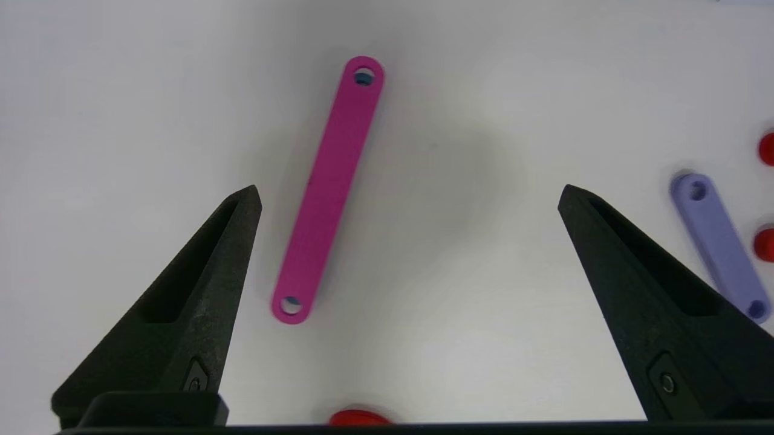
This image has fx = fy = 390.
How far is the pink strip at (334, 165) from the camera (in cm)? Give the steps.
Real size ≈ 12.7 cm
Endpoints: (285, 322), (369, 58)
Size in pixels = sqrt((369 - 285)^2 + (322 - 58)^2) = 277 px
Distance = focal length * real size / size in pixels = 390 * 12.7 / 277 = 17.9 cm
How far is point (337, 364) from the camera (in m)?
0.20
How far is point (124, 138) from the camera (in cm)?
19.3
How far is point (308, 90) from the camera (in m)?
0.19
